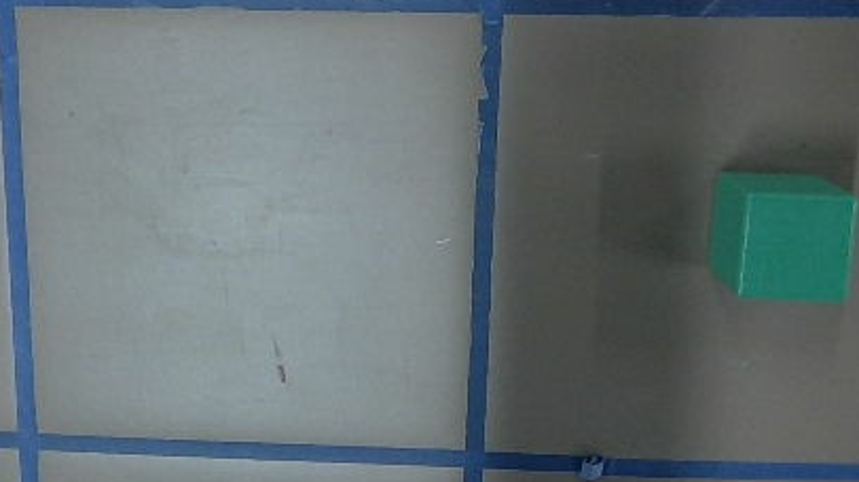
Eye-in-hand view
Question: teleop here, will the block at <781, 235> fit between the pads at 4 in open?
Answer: Yes.

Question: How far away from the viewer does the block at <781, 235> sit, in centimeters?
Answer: 43.2

